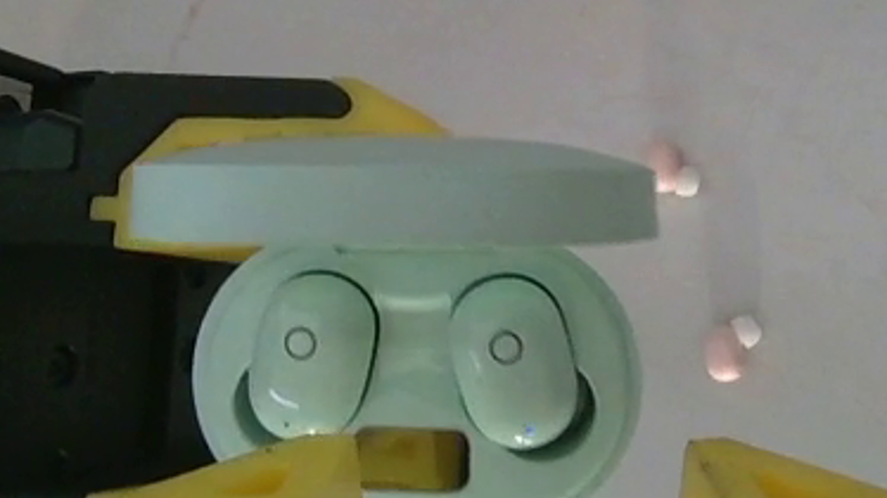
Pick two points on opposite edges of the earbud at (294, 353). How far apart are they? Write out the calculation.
Actual size ≈ 1.6 cm
Edge pixels: (252, 348), (372, 363)
Size in pixels = √((372 − 252)² + (363 − 348)²) = 121 px
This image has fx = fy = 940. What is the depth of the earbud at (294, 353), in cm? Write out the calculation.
Distance = focal length × actual size ÷ size in pixels = 940 × 1.6 ÷ 121 = 12.4 cm
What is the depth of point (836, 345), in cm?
35.1
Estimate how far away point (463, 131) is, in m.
0.439
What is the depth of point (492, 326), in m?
0.115
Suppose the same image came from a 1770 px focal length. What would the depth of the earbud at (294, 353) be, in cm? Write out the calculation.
Distance = focal length × actual size ÷ size in pixels = 1770 × 1.6 ÷ 121 = 23.4 cm
